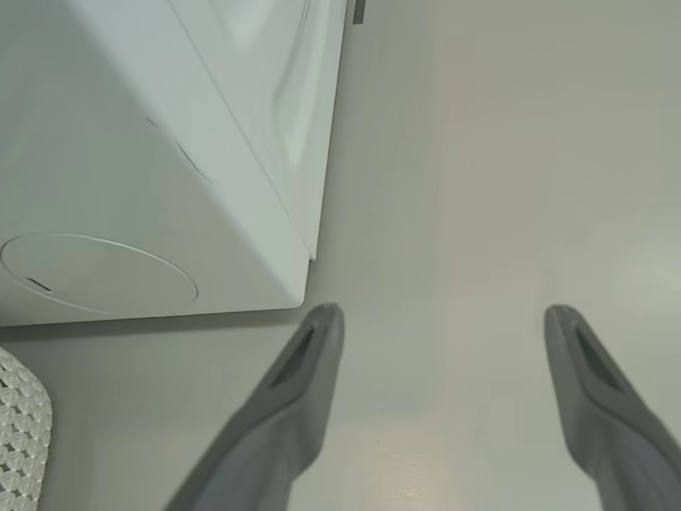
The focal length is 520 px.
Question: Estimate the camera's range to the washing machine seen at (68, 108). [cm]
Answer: 23.1

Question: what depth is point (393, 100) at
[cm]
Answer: 52.8

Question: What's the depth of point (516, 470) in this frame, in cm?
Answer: 29.0

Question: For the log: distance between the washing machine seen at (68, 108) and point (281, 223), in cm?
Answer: 14.1

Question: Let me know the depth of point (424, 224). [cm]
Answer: 42.4

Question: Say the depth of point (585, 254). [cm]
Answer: 36.9

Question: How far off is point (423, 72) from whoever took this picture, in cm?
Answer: 54.4

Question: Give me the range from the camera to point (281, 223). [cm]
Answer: 34.6

